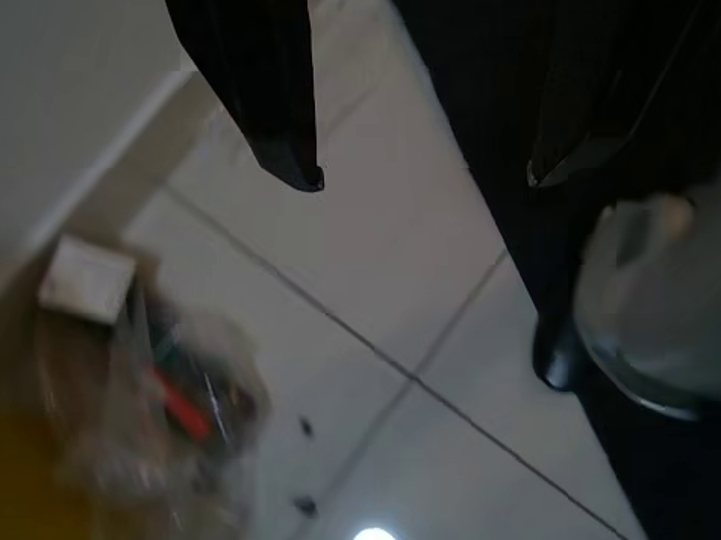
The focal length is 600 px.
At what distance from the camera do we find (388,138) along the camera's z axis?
0.62m

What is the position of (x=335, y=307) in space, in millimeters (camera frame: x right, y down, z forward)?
(-24, 37, 594)

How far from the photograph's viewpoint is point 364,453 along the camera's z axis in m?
0.56

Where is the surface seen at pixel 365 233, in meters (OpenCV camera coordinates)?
(0.006, -0.037, 0.606)

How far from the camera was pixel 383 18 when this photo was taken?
63.8cm

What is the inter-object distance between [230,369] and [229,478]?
0.10 metres

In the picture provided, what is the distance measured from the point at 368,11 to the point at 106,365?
0.44 meters

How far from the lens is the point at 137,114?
0.55 metres

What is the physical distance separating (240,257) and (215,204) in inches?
2.48

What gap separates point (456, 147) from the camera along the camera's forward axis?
60.8 centimetres

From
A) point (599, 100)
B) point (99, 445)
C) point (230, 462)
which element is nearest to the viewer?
point (599, 100)

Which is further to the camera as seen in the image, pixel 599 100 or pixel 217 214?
pixel 217 214

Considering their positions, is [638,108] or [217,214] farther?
[217,214]

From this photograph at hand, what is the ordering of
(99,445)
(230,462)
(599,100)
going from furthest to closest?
(230,462) > (99,445) > (599,100)

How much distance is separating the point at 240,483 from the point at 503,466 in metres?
0.24

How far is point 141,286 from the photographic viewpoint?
1.862 feet

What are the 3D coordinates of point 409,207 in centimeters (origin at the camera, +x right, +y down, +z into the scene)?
(5.0, -6.3, 60.5)

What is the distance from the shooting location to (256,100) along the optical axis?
0.08 metres

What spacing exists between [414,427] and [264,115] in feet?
1.71

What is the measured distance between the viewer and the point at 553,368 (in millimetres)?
552

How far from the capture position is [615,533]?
0.53 metres

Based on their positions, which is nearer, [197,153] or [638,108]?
[638,108]

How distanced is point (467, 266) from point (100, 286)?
1.106ft
